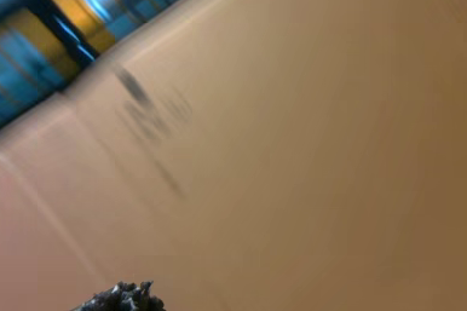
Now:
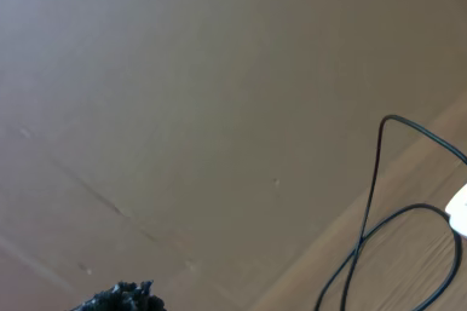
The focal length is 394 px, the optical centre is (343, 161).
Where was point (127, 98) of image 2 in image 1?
[272, 234]
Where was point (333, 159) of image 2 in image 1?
[435, 308]
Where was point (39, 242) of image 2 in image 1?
out of view
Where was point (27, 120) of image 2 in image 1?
[192, 242]
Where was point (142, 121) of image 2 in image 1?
[279, 254]
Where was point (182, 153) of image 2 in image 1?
[306, 285]
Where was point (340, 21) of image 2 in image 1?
[456, 188]
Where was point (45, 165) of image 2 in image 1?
[196, 281]
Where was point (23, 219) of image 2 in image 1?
out of view
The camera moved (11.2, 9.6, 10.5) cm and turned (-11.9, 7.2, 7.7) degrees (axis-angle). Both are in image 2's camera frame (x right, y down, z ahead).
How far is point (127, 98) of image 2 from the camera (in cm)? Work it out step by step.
Match in image 1: (272, 234)
Lens distortion: small
Without the rotation = (272, 234) rotated by (11.9, -7.2, -7.7) degrees = (226, 165)
Disparity in x = 226 - 127 = 99 px
Pixels from centre = 226 - 343 = -117 px
Depth = (focal length × move right - pixels from centre × move ahead) / disparity = (394 × 11.2 - (-117) × 10.5) / 99 = (4412.8 - (-1228.5)) / 99 = 5641.3 / 99 = 57.0 cm
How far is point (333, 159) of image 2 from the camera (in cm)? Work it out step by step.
Match in image 1: (435, 308)
Lens distortion: small
Without the rotation = (435, 308) rotated by (11.9, -7.2, -7.7) degrees = (393, 209)
Disparity in x = 393 - 333 = 60 px
Pixels from centre = 393 - 343 = 50 px
Depth = (focal length × move right - pixels from centre × move ahead) / disparity = (394 × 11.2 - 50 × 10.5) / 60 = (4412.8 - 525) / 60 = 3887.8 / 60 = 64.8 cm
